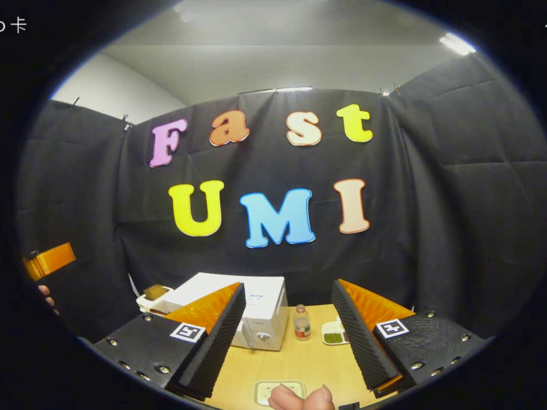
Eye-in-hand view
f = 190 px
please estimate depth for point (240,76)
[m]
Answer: 1.776 metres
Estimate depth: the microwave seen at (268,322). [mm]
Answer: 419 millimetres
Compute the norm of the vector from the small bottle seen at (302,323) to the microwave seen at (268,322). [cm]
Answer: 15.0 centimetres
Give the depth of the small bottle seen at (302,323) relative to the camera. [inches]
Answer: 19.1 inches
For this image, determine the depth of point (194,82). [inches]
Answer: 67.3 inches
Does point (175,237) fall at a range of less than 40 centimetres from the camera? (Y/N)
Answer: N
